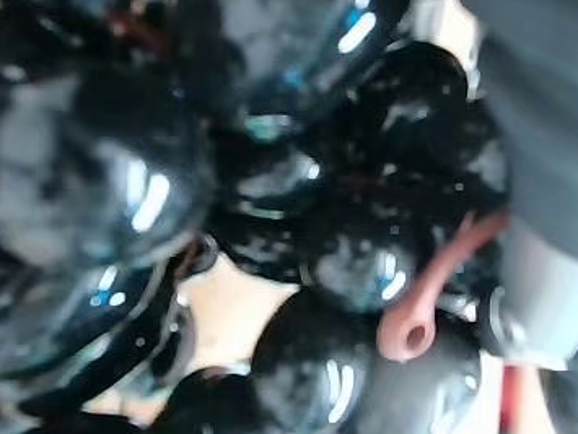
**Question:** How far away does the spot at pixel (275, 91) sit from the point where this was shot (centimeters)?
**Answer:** 7.1 cm.

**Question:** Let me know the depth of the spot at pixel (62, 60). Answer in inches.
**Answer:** 2.9 in.

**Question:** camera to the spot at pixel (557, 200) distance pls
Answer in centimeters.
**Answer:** 5.8 cm.

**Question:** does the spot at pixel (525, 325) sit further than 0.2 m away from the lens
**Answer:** No.

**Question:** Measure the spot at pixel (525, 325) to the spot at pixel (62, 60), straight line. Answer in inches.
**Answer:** 3.0 in.

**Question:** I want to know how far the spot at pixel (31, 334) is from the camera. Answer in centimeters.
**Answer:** 8.2 cm.

